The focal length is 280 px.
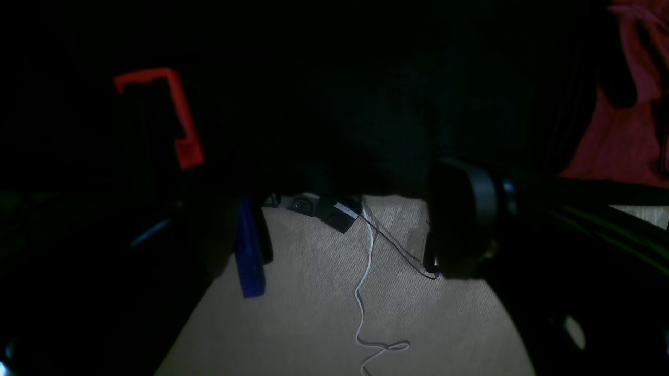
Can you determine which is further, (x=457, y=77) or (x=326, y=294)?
(x=326, y=294)

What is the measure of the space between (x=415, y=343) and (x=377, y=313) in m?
0.041

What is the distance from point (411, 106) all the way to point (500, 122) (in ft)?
0.163

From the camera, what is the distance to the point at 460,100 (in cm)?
15.0

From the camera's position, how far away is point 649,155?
155 millimetres

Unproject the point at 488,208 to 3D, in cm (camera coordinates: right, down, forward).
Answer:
(3.4, 0.4, 6.5)

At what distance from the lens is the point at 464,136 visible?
15.5cm

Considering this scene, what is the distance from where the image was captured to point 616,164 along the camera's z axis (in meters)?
0.154

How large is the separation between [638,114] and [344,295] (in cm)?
20.1

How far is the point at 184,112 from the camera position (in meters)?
0.144

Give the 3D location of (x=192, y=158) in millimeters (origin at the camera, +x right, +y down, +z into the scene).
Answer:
(-78, -17, 150)

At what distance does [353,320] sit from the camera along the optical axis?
208mm

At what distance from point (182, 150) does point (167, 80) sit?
34 mm

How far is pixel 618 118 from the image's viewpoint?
146mm

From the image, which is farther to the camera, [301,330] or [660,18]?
[301,330]

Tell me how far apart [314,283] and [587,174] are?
179 mm

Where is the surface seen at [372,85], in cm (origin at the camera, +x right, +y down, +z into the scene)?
(1.7, -5.5, 14.7)

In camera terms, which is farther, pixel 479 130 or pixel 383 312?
pixel 383 312

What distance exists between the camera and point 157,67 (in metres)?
0.143

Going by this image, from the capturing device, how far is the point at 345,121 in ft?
0.500

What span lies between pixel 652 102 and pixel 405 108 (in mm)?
130
